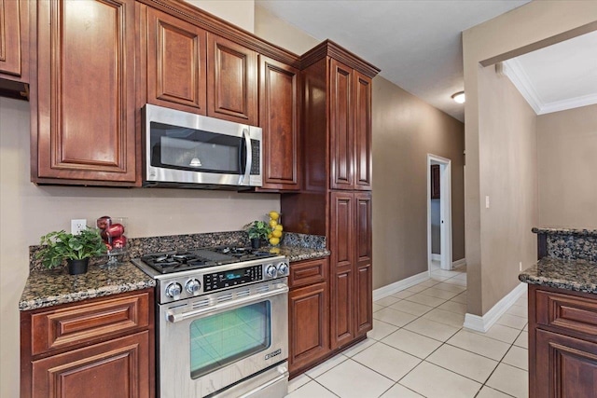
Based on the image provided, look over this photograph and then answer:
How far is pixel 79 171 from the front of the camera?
1570 mm

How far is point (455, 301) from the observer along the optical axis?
3824mm

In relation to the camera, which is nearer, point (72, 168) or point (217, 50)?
point (72, 168)

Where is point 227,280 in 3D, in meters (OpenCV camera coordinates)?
(-0.41, 0.47, 1.70)

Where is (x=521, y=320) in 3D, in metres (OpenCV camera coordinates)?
(2.50, 1.36, 3.27)

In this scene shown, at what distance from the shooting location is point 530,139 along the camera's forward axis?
5.05 m

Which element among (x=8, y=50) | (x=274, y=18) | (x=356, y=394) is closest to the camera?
(x=8, y=50)

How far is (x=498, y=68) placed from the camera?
3.35m

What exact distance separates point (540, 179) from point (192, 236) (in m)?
6.30

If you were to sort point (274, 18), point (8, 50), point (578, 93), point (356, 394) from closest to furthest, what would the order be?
point (8, 50), point (356, 394), point (274, 18), point (578, 93)

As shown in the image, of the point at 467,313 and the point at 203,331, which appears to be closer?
the point at 203,331

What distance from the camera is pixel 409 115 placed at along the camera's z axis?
4617 millimetres

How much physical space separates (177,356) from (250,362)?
1.60ft

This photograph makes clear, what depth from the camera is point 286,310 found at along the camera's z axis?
201 cm

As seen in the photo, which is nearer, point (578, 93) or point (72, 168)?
point (72, 168)

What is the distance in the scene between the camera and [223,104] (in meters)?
2.10

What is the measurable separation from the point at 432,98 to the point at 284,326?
4474 mm

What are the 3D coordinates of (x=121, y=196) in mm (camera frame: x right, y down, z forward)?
(-1192, -19, 1966)

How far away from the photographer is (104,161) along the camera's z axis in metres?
1.65

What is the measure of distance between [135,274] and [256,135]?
123 cm

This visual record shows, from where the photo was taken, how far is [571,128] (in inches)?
204

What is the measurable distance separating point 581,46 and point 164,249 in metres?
4.75

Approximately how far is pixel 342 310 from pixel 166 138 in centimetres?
191
